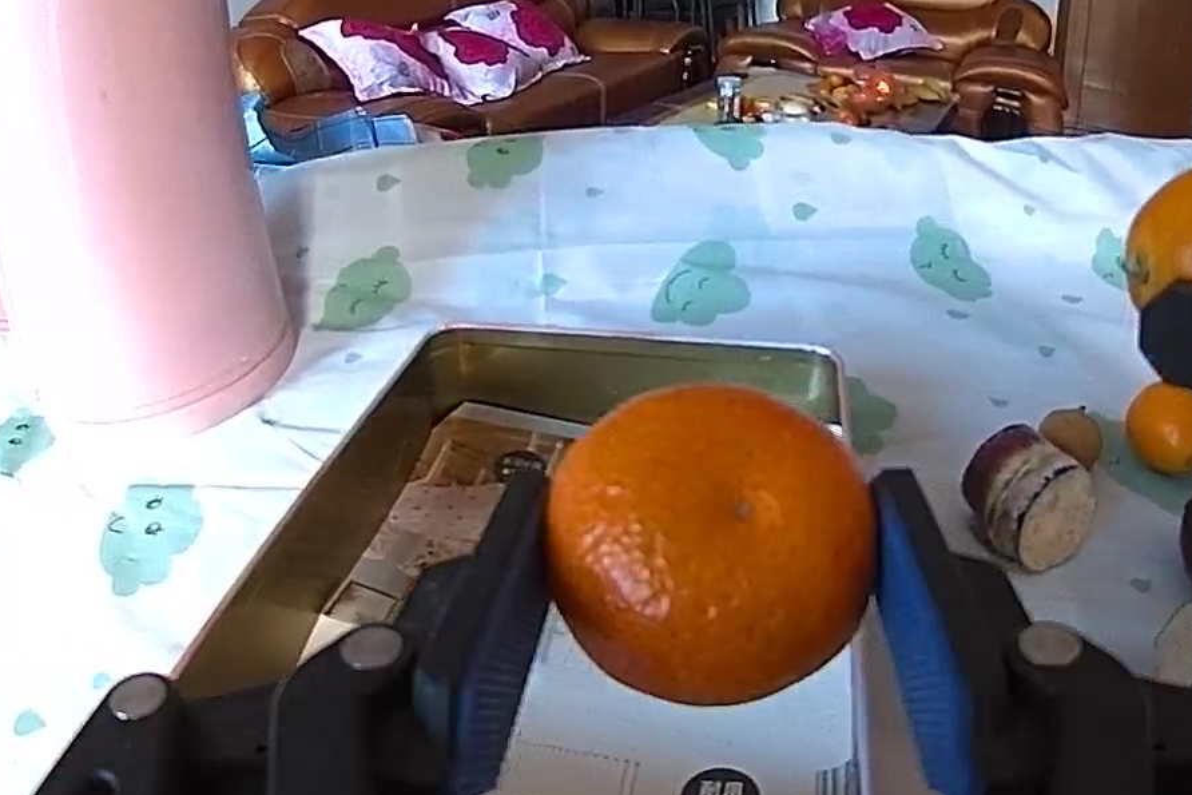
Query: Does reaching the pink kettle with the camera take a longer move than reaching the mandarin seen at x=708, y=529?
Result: yes
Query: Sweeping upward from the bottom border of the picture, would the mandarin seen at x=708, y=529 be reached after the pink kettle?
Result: no
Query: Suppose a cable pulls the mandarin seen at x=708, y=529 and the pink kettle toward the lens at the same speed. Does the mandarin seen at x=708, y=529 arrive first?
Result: yes
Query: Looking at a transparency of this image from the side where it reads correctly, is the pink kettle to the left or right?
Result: left
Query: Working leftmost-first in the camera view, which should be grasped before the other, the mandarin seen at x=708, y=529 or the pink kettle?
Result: the pink kettle
